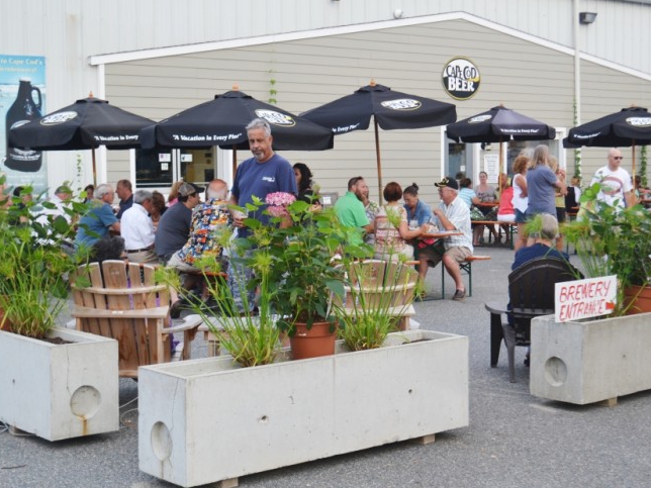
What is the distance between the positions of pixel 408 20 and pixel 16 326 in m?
14.5

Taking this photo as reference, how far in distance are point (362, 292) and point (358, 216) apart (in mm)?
4518

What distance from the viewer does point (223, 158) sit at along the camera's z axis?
17.2m

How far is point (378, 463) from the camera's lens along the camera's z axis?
5.36 meters

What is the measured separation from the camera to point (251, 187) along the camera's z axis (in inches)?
286

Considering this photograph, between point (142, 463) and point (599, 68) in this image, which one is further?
point (599, 68)

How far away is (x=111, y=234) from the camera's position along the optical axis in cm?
1165

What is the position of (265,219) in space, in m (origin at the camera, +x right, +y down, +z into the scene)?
(-0.41, -0.16, 7.03)

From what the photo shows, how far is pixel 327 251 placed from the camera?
530cm

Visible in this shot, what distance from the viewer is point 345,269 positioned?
17.7 feet

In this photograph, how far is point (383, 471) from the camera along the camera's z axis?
17.1 ft

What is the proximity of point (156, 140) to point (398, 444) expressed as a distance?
5955mm

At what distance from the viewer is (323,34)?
18185mm

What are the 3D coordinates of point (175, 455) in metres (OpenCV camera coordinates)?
(-0.70, 0.98, 4.83)

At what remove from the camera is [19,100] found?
1536 centimetres

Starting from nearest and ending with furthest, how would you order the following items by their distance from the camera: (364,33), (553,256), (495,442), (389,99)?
(495,442) → (553,256) → (389,99) → (364,33)

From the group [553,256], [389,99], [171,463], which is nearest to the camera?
[171,463]

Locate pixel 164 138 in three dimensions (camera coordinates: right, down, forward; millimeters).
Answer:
(-1659, -1082, 10723)

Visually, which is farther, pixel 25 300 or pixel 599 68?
pixel 599 68

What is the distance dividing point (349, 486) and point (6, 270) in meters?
2.44

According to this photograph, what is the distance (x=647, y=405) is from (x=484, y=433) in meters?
1.30

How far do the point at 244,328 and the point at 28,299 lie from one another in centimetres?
159

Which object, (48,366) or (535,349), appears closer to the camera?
(48,366)
